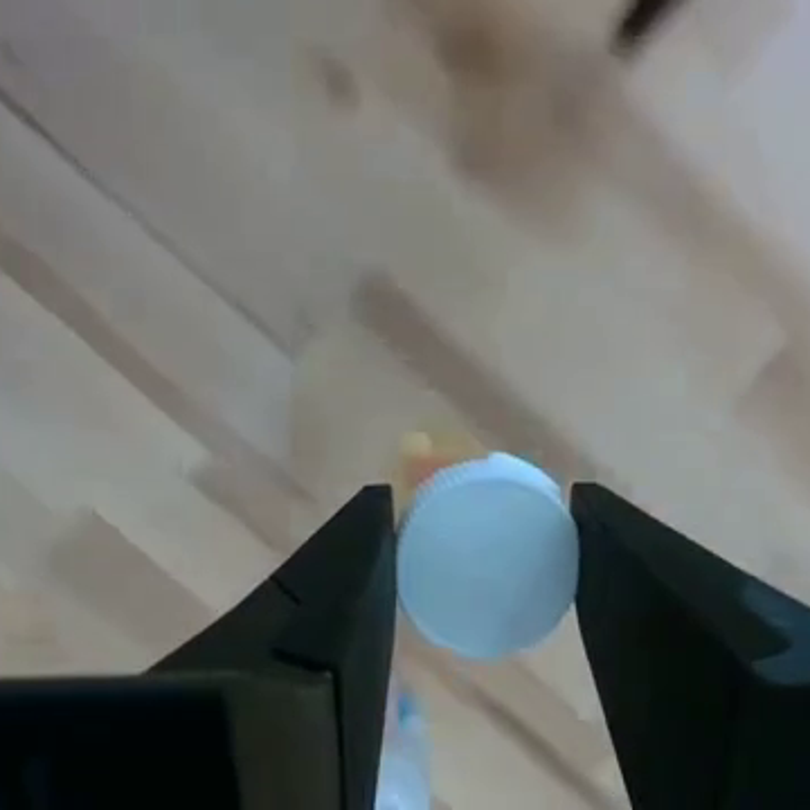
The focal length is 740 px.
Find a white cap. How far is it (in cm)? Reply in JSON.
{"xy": [487, 561], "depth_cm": 9.9}
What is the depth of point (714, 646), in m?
0.063
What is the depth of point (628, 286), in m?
0.257
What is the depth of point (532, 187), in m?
0.254
